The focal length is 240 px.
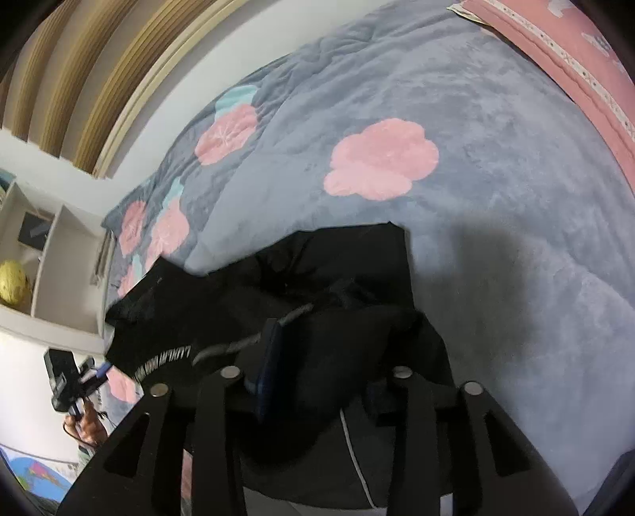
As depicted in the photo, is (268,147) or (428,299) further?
(268,147)

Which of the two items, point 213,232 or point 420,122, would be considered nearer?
point 420,122

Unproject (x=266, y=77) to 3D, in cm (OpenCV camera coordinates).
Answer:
(-12.6, -46.8, 47.5)

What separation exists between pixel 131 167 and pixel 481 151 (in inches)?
41.02

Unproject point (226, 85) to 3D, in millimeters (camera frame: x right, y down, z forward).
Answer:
(-259, -513, 528)

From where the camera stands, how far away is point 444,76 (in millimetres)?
251

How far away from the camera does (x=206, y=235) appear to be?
0.46m

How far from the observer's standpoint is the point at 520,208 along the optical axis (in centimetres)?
18.3

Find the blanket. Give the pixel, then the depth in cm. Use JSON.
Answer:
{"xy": [496, 199], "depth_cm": 20.0}

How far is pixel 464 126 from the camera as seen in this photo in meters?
0.23

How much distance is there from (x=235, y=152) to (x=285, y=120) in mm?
143

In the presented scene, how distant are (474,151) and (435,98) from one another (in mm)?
110

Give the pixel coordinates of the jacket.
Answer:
(278,310)

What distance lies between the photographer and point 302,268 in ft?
0.93

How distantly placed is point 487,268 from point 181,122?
2.807ft

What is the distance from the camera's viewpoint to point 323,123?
36.0 cm

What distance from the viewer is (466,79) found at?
230mm

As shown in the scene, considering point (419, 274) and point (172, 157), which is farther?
point (172, 157)

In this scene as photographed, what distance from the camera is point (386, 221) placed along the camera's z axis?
263 mm
